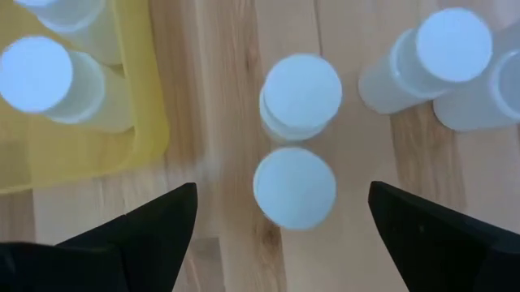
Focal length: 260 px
the round cap at (295,181), width
Reply in plain English. -> Looks like 1.4 inches.
Depth of the yellow basket at (53,153) from the viewer? Reply in plain English. -> Roughly 7.4 inches from the viewpoint.
How much distance separates the camera from the round cap at (295,181)? Reply in plain English. -> 4.6 inches or so.
Between the yellow basket at (53,153) and the round cap at (295,181), what's the distance? Reply in plain English. -> Estimated: 7.2 inches.
